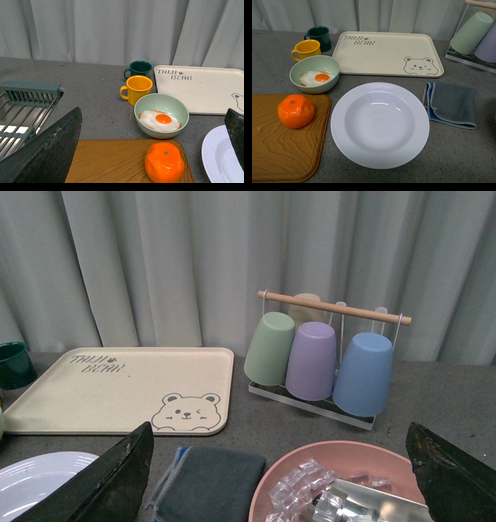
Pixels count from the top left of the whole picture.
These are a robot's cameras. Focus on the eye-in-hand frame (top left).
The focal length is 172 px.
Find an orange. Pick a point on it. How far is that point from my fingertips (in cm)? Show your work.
Where the fingertips would meet: at (153, 113), depth ≈ 10.2 cm
Orange: at (164, 162), depth ≈ 30.2 cm
Forward = object depth - fingertip depth = 30.2 - 10.2 = 20.0 cm
Right of the fingertips ≈ 4.0 cm
Down from the fingertips ≈ 12.3 cm
Total distance = sqrt(forward^2 + right^2 + down^2) = sqrt(20.0^2 + 4.0^2 + 12.3^2) = 23.8 cm
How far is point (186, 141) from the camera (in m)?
0.426
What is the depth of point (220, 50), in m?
0.672
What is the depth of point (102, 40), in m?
0.677
